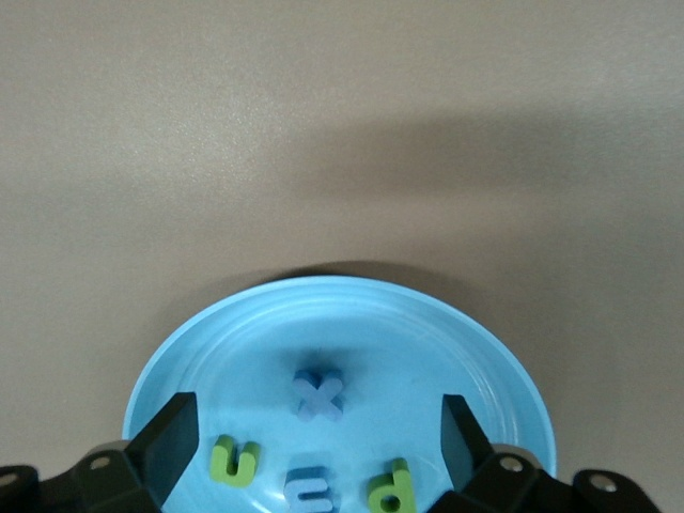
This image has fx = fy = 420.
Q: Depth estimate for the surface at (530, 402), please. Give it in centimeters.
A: 17.7
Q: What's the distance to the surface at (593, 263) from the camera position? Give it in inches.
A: 7.2
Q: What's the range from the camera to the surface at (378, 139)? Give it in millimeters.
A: 174
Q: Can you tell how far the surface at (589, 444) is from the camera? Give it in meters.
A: 0.209
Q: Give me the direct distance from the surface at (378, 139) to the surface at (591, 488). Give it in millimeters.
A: 137
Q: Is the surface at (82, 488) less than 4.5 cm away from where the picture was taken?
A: no
